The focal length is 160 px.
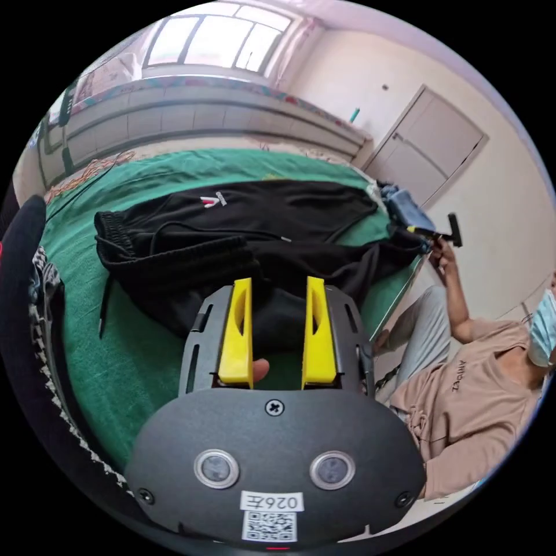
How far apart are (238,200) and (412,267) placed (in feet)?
2.753

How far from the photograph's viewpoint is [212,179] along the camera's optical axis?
47.6 cm

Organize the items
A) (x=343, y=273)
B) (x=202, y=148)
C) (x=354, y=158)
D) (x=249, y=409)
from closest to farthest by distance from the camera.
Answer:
1. (x=249, y=409)
2. (x=343, y=273)
3. (x=202, y=148)
4. (x=354, y=158)

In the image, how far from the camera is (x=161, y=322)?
229 mm

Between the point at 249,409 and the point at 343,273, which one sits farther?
the point at 343,273

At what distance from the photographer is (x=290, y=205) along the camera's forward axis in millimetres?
513

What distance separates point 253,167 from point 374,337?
750 millimetres

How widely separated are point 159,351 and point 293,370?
240 millimetres

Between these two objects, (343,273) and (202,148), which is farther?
(202,148)

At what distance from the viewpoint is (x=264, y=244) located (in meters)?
0.342

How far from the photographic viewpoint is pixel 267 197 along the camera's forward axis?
484 millimetres

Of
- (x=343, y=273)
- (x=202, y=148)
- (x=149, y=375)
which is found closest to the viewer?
(x=149, y=375)

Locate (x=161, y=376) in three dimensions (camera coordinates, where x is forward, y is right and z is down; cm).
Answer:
(19.6, -19.2, 15.2)

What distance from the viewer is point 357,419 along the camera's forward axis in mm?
41

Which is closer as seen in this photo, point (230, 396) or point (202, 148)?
point (230, 396)

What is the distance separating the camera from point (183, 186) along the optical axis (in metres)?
0.419

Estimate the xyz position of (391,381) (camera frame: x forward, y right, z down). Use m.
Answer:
(0.511, 0.471, 0.413)

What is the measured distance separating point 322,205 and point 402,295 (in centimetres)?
46.9

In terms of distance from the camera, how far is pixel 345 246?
440mm

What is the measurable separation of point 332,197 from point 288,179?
207 mm

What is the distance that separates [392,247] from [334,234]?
0.267 m

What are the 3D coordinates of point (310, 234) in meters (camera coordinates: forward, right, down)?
(0.474, 0.093, -0.148)

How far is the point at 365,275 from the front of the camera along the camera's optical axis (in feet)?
1.437
